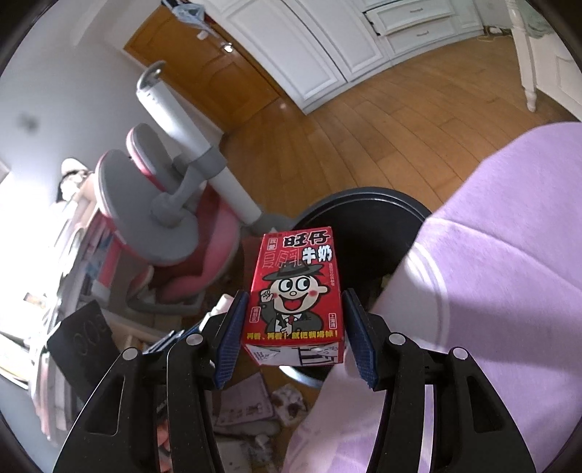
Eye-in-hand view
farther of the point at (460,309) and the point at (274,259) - the point at (274,259)
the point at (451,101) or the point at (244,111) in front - the point at (451,101)
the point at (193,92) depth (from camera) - 224.8cm
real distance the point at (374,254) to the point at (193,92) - 304.7cm
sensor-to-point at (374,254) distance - 43.5cm
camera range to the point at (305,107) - 156.4cm
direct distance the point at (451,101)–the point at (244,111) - 253.4cm
